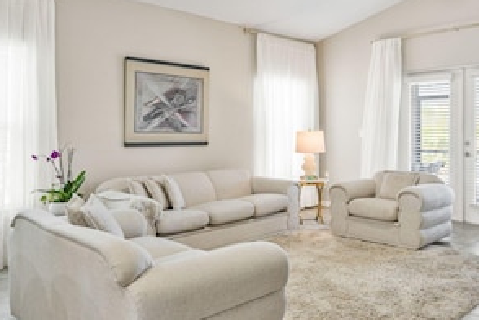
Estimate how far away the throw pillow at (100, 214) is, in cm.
254.9
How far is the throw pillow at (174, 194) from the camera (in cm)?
475.4
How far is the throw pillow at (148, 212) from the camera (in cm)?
386.3
